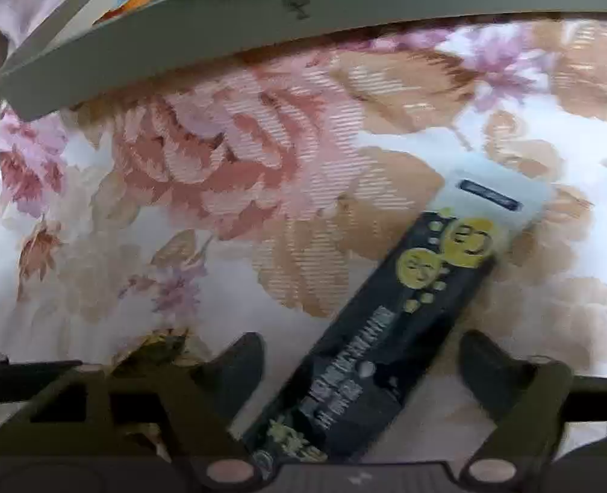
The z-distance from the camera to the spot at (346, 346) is 15.9 centimeters.
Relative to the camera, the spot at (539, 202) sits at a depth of 16.2 centimeters.
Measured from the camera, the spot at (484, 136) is 17.9 centimeters away.
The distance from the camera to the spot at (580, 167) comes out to 16.0 centimeters.
